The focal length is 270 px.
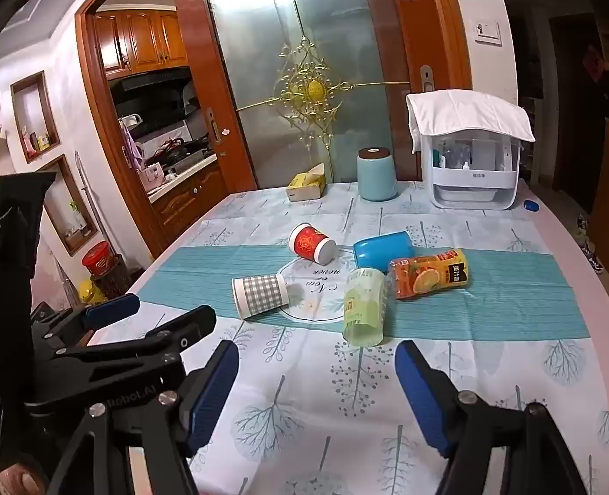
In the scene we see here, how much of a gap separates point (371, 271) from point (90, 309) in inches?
13.81

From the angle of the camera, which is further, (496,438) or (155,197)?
(155,197)

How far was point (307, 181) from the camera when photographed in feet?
2.605

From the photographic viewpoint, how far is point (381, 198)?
2.313 ft

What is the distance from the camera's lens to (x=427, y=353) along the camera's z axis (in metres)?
0.312

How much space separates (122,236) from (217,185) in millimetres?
857

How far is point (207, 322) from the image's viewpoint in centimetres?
15.3

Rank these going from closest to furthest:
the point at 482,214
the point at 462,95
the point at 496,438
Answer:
1. the point at 496,438
2. the point at 462,95
3. the point at 482,214

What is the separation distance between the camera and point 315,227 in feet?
2.159

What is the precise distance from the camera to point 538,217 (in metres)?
0.502

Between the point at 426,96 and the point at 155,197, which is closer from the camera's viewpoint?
the point at 426,96

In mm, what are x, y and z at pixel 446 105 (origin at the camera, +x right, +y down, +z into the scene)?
(312, -331, 474)

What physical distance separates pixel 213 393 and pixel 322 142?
2.899 ft

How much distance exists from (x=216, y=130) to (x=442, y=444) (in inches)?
42.61

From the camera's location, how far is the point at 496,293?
35.7 cm

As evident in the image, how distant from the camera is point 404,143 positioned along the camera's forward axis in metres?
0.787

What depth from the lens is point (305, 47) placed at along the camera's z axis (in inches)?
26.67

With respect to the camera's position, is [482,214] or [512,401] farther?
[482,214]

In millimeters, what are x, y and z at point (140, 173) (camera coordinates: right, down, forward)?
(-971, -462, 1318)

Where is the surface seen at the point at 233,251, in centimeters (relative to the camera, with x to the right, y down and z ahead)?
(-17.9, 0.8, 65.0)

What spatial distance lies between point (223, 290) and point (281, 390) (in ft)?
0.896

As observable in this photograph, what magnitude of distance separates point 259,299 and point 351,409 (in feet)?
0.702

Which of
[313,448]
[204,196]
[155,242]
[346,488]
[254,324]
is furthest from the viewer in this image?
[204,196]
